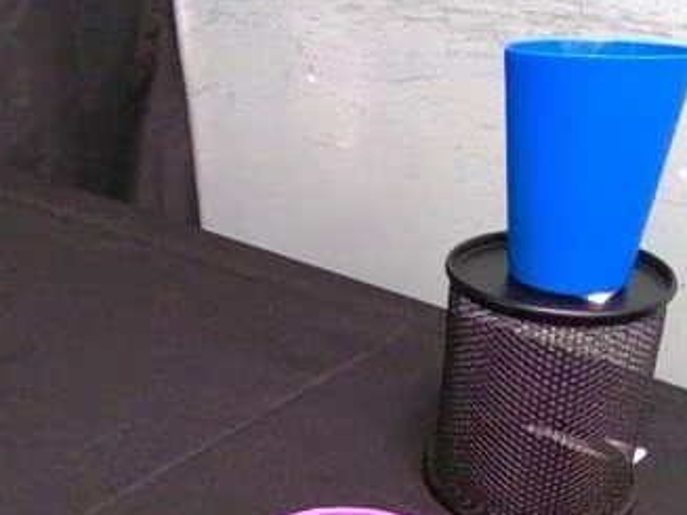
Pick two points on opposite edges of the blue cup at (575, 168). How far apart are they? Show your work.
Physical size ≈ 5.1 cm
Opposite edges: (507, 168), (662, 168)
Apparent size = 662 - 507 = 155 px
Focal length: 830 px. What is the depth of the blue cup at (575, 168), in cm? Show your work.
Distance = focal length × physical size / apparent size = 830 × 5.1 / 155 = 27.3 cm
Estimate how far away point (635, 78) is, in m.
0.253
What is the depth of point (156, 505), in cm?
34.5
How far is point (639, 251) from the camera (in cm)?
32.6
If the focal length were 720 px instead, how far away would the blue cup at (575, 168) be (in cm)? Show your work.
Distance = focal length × physical size / apparent size = 720 × 5.1 / 155 = 23.7 cm
